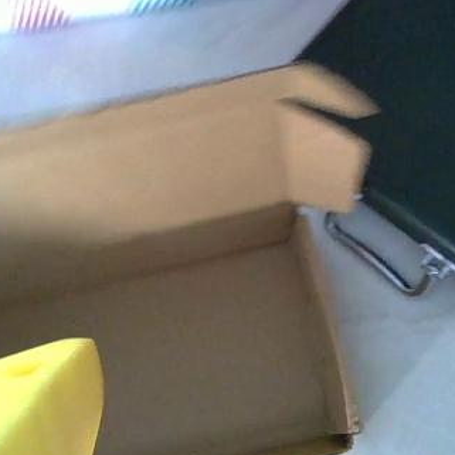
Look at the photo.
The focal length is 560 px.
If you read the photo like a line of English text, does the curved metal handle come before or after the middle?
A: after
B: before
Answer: A
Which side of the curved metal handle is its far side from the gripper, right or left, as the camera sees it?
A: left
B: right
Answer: B
